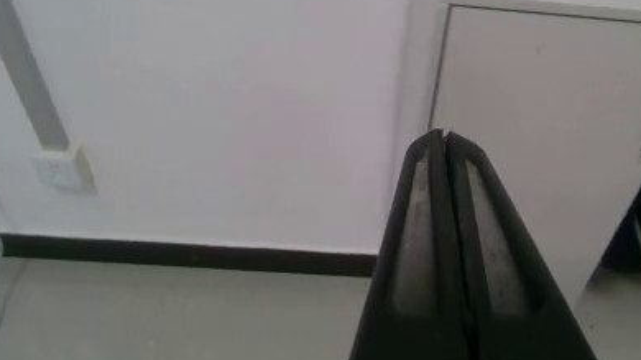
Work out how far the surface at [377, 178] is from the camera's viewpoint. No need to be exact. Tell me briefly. 90 cm, roughly.
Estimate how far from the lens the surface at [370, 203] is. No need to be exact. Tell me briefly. 94 cm or so.
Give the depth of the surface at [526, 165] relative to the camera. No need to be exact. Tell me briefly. Somewhere near 49 cm.
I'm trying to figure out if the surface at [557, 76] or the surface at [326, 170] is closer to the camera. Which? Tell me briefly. Going with the surface at [557, 76].
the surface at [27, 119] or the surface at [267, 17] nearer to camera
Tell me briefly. That's the surface at [267, 17].
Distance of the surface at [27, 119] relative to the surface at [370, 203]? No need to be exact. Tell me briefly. 54 cm or so.
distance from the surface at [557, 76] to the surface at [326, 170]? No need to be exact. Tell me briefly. About 51 cm, straight-line.
